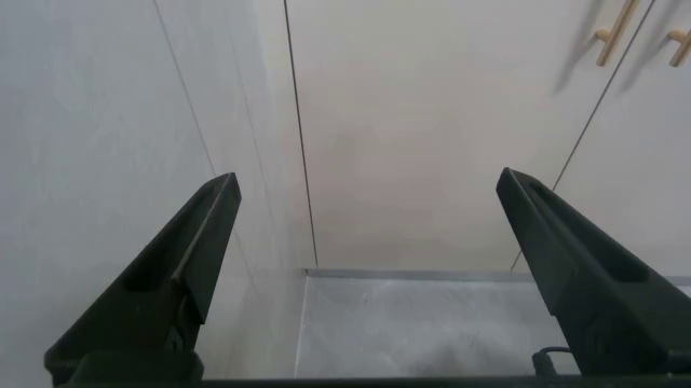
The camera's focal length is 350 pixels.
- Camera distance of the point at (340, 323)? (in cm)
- 73.0 cm.
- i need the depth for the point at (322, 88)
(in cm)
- 44.1 cm.
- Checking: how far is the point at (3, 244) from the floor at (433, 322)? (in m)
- 0.728 m.
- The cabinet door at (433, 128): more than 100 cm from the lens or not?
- No.
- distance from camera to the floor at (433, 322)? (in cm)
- 73.4 cm.
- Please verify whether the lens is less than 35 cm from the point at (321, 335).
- No.
